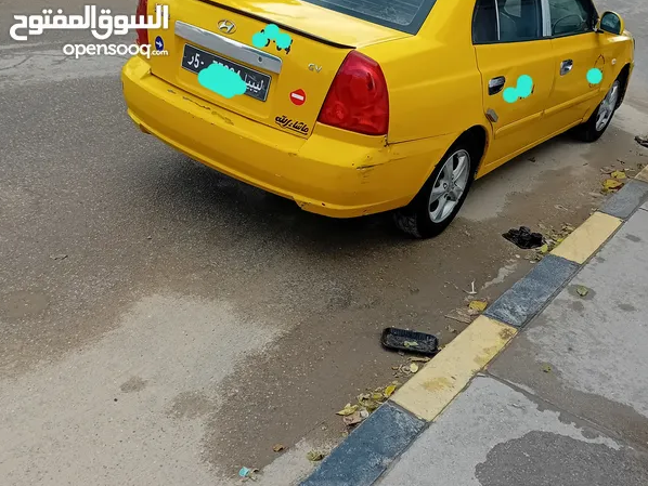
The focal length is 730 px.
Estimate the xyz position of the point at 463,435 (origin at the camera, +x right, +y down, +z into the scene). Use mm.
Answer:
(574, 795, 3019)

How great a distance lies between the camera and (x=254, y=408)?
3130mm

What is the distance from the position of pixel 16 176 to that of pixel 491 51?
10.0ft

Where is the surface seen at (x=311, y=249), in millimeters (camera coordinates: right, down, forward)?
(-74, 39, 4357)

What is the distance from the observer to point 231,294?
3.83m

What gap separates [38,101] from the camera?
19.4 ft

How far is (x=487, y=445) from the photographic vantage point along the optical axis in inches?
117

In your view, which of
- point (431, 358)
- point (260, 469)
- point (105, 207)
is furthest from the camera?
point (105, 207)

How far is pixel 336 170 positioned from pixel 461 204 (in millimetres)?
1441

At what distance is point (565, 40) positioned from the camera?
512 cm

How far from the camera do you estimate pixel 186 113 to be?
3905 millimetres

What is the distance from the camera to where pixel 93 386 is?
313 centimetres

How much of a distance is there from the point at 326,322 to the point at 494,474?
1218 millimetres

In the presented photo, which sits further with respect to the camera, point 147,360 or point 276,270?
point 276,270

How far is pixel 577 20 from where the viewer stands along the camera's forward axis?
539 cm

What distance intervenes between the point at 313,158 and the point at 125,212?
4.85 feet

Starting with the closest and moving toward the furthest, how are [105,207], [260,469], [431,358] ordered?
1. [260,469]
2. [431,358]
3. [105,207]

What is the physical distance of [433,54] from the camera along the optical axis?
12.5 ft

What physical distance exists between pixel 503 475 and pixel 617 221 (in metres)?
2.72

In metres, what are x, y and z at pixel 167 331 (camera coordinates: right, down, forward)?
(-0.75, 0.42, 3.50)

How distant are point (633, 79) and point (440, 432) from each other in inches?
306

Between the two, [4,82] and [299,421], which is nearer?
[299,421]
